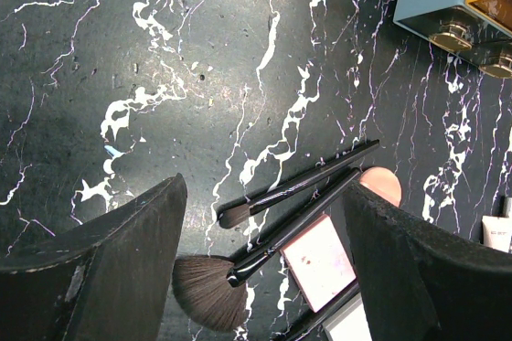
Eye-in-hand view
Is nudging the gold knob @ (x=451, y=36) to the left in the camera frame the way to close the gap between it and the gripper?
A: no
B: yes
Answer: B
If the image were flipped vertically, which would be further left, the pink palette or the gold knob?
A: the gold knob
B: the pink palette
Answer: B
